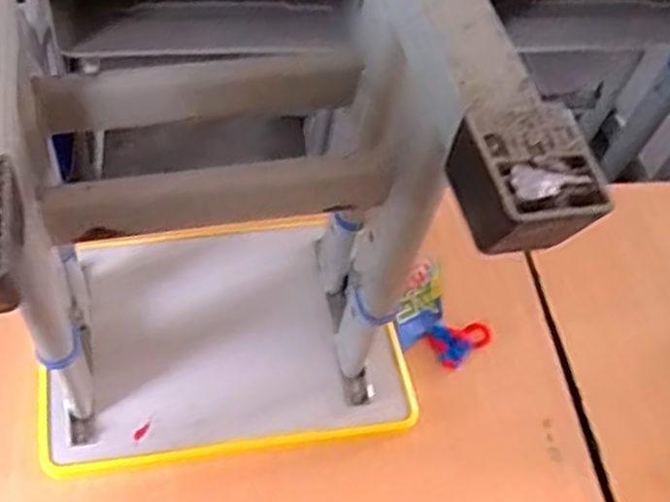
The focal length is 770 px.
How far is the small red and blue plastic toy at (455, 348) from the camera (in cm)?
75.7
